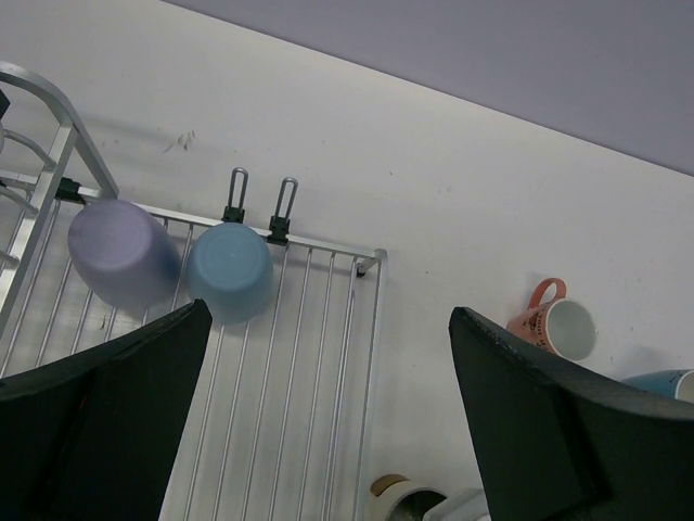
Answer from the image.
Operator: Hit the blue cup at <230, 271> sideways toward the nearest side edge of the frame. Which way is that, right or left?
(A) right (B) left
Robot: (B) left
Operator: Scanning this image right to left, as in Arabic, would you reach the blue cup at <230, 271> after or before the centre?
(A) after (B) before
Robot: (A) after
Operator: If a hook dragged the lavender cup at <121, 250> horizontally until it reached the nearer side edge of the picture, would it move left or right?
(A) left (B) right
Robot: (A) left
